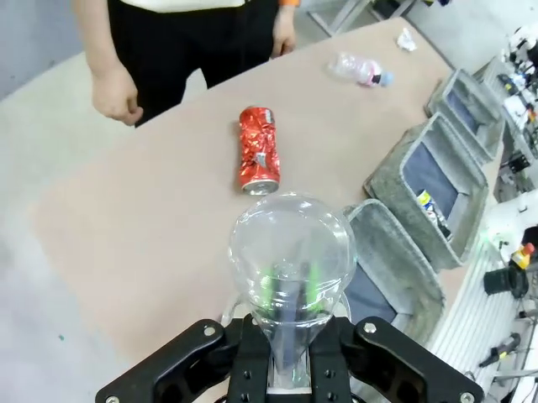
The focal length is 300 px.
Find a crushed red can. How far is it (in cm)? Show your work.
Pixel: (261, 163)
Edge pixels: (259, 107), (259, 194)
Size in pixels = 194 − 107 = 87 px
Physical size ≈ 12.4 cm
Depth = focal length × physical size ÷ size in pixels = 300 × 12.4 ÷ 87 = 42.8 cm
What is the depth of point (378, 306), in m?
0.443
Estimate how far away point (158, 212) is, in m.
0.373
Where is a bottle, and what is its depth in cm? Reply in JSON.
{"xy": [365, 71], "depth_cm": 57.6}
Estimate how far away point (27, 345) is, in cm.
86.2
